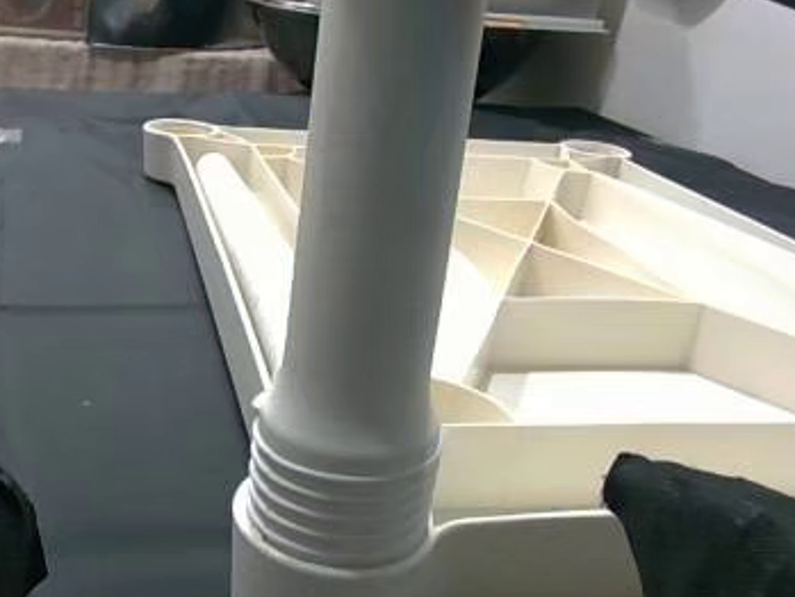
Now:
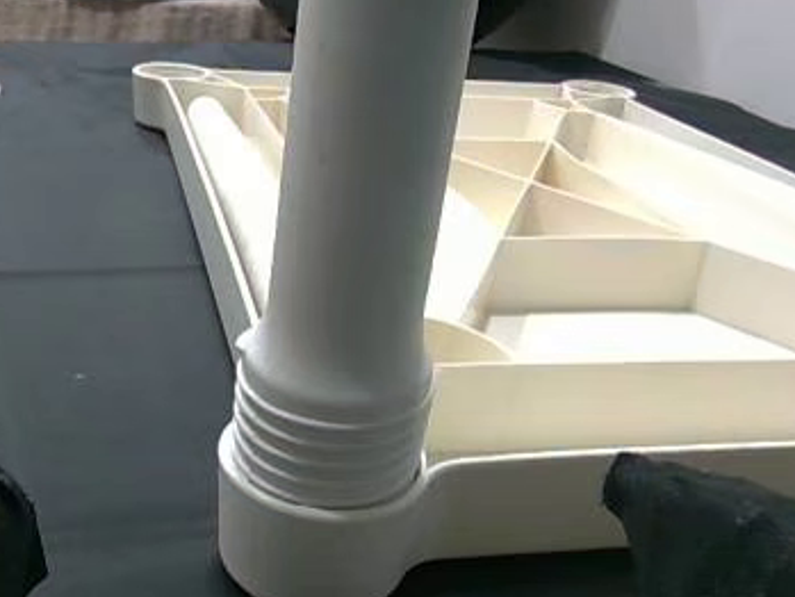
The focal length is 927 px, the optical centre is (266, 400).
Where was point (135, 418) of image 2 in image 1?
[138, 442]
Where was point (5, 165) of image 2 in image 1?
[25, 207]
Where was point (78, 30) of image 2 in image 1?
[99, 79]
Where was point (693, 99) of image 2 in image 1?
[688, 156]
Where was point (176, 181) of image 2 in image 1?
[185, 233]
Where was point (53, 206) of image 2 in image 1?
[69, 246]
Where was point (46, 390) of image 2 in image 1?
[57, 415]
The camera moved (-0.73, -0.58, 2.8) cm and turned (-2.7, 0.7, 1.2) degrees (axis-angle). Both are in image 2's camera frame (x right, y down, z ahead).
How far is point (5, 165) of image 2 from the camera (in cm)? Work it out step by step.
Match in image 1: (25, 207)
Lens distortion: small
Corrected for the turn = (25, 207) rotated by (2.7, -0.7, -1.2) degrees = (6, 166)
Disparity in x = 6 - 5 = 1 px, too small to triangulate
Depth by eye: about 57.8 cm
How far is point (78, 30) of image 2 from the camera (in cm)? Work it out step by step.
Match in image 1: (99, 79)
Lens distortion: small
Corrected for the turn = (99, 79) rotated by (2.7, -0.7, -1.2) degrees = (77, 32)
Disparity in y = 32 - 30 = 2 px, too small to triangulate
Depth by eye: about 127.3 cm
